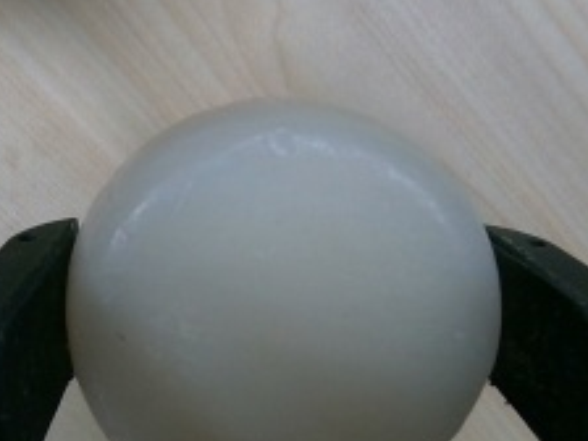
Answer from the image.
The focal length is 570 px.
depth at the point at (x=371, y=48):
16.5 centimetres.
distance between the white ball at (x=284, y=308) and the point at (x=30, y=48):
11.8 centimetres.
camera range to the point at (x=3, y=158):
15.3 centimetres.
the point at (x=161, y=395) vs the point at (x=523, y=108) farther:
The point at (x=523, y=108).
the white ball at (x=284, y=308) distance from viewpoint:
7.5 centimetres.
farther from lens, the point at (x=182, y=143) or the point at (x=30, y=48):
The point at (x=30, y=48).
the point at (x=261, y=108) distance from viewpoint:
7.8 centimetres.
